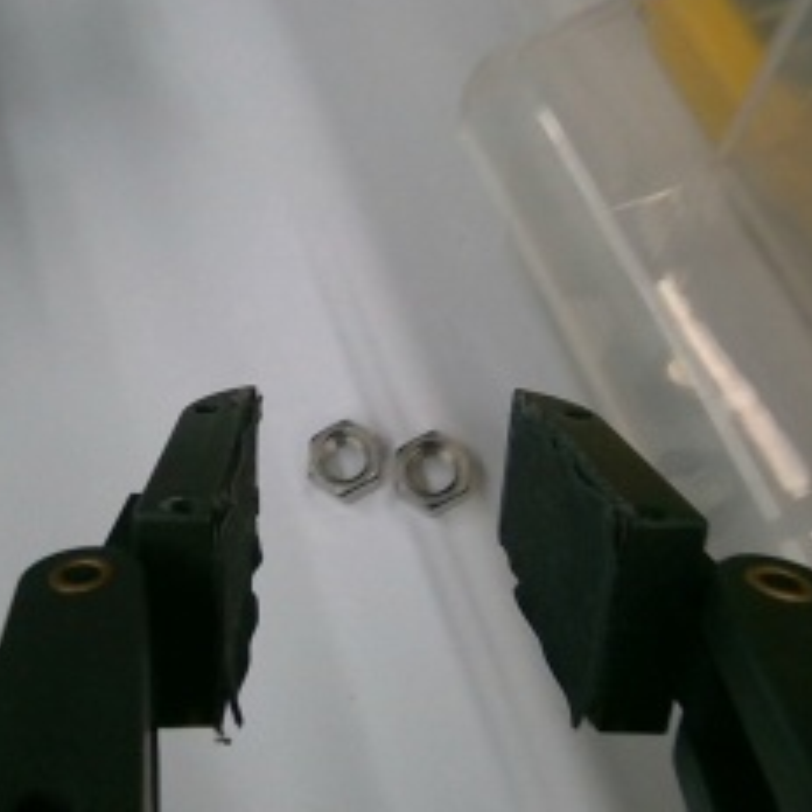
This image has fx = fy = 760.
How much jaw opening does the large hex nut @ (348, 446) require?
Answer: 0.8 inches
